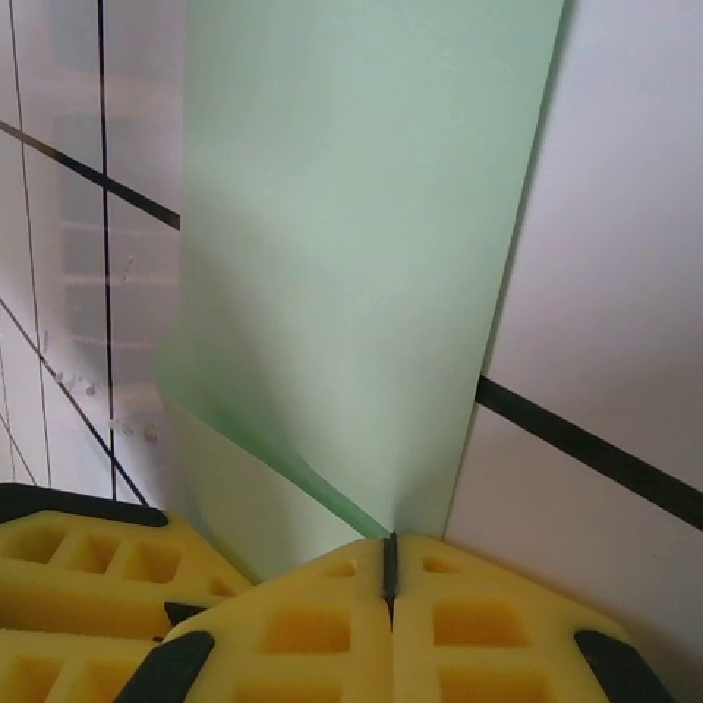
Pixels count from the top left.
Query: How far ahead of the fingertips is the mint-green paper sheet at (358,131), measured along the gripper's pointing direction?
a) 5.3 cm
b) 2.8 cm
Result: b) 2.8 cm
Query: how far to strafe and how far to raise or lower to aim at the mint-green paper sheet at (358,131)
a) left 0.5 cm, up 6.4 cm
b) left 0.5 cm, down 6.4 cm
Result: a) left 0.5 cm, up 6.4 cm
